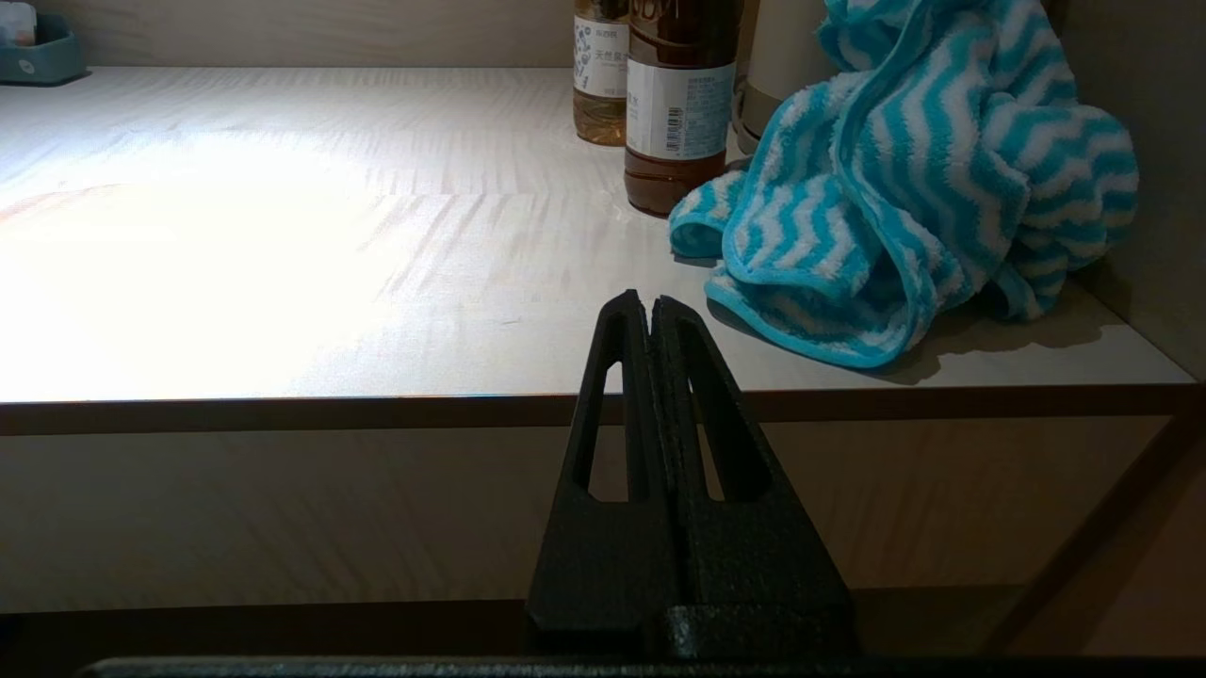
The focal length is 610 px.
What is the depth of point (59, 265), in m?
0.343
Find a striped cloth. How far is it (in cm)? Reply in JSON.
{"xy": [895, 180], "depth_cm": 26.5}
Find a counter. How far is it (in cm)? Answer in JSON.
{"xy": [284, 283], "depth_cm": 33.2}
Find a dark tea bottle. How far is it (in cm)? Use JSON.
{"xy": [681, 103], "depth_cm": 34.3}
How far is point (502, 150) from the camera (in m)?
0.482
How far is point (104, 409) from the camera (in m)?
0.262
